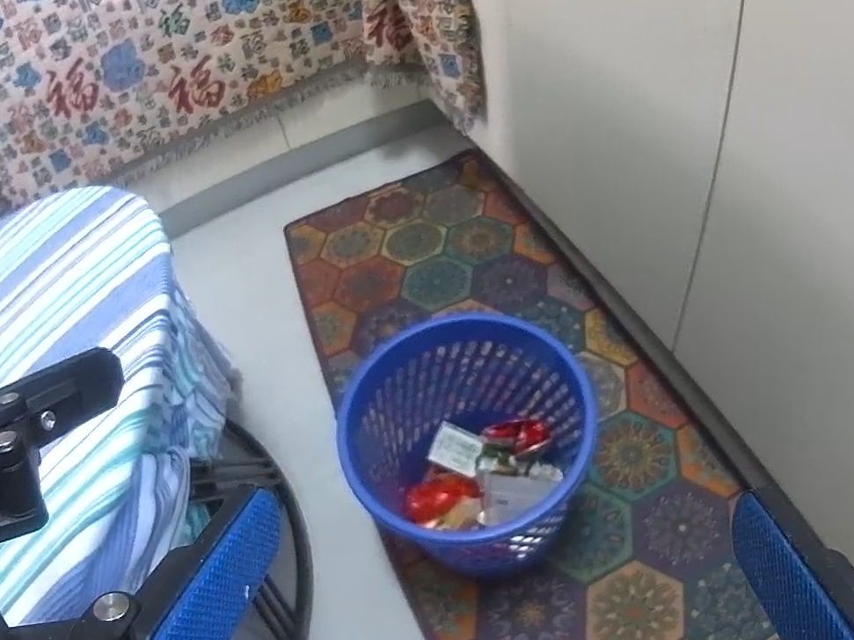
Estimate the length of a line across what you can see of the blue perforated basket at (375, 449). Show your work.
Actual size ~ 25.1 cm
Edges: (408, 541), (527, 322)
Size in the image = sqrt((527 - 408)**2 + (541 - 322)**2) = 249 px
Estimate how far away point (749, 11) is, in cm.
35.0
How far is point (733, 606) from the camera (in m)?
0.612
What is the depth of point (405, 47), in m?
1.015
